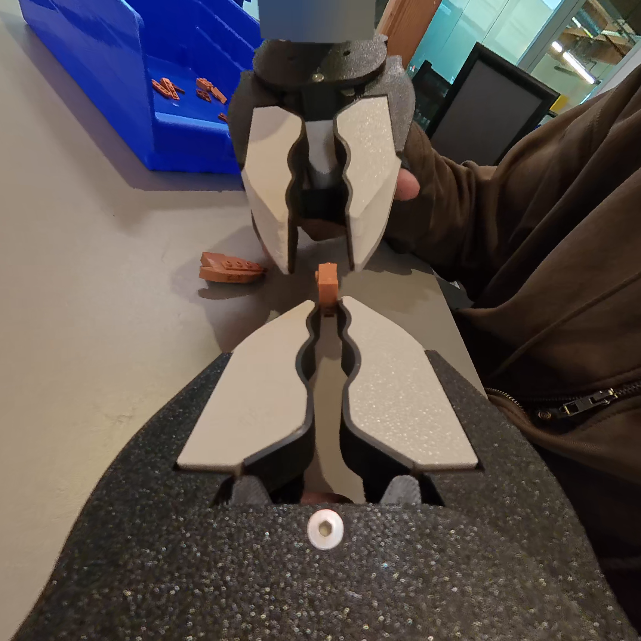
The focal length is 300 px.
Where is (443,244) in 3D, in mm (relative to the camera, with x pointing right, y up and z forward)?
(142, 86, 340)

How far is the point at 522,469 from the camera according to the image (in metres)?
0.061

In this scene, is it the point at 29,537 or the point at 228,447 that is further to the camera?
the point at 29,537

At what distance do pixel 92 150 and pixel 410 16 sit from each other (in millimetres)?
1724

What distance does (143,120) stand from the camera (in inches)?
9.20

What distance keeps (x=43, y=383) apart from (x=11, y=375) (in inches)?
0.47

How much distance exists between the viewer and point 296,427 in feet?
0.233

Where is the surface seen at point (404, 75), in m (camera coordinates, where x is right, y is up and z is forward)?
(0.044, 0.127, 0.157)

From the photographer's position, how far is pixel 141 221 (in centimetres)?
22.7

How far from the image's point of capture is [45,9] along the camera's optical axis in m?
0.282

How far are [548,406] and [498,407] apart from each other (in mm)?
38

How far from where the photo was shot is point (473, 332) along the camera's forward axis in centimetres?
32.6

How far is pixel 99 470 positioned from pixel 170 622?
0.375 feet

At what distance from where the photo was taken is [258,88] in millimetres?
166

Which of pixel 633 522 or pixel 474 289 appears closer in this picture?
pixel 633 522

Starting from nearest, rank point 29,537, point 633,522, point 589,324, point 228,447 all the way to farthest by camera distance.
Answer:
point 228,447
point 29,537
point 633,522
point 589,324

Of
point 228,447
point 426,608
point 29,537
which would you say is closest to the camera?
point 426,608

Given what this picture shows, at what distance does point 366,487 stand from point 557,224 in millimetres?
277

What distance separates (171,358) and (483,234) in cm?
32.9

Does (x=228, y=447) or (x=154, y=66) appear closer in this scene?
(x=228, y=447)

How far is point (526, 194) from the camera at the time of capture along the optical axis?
0.975 ft

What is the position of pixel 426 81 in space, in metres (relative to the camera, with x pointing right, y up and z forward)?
(0.523, 1.163, 1.472)

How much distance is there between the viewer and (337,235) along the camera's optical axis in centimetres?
23.1
